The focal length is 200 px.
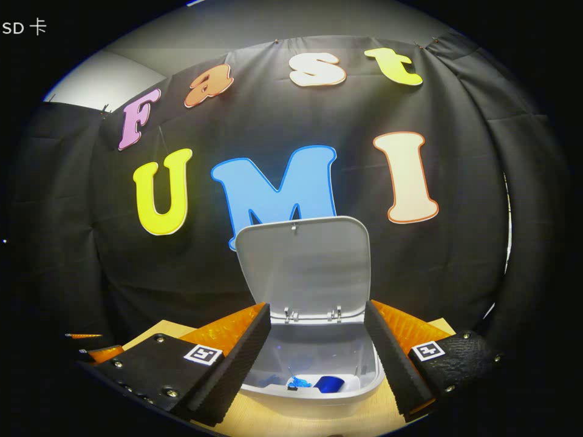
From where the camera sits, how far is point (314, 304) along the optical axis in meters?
0.285

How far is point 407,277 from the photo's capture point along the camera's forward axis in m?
0.501

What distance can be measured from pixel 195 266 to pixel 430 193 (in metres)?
0.789

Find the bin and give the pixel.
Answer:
(310,394)

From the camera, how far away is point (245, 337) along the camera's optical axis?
90mm

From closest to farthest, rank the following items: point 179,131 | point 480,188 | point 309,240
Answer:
point 309,240, point 480,188, point 179,131

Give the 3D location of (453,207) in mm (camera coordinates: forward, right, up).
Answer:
(449, 499, 45)

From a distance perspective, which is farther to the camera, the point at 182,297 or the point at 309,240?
the point at 182,297

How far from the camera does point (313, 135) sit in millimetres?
496

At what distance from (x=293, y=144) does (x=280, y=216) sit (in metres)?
0.227

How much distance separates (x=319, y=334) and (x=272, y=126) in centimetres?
58.2

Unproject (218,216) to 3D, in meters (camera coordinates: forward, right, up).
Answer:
(0.547, -0.217, 0.008)

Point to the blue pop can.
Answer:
(331, 383)

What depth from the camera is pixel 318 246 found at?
0.258 metres

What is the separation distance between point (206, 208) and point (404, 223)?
585 millimetres

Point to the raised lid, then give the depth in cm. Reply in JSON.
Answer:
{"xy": [303, 267], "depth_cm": 27.0}

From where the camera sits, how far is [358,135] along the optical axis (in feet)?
1.592

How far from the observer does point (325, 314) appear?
0.938 ft

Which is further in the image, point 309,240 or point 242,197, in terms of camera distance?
point 242,197

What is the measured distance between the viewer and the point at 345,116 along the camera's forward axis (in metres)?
0.481
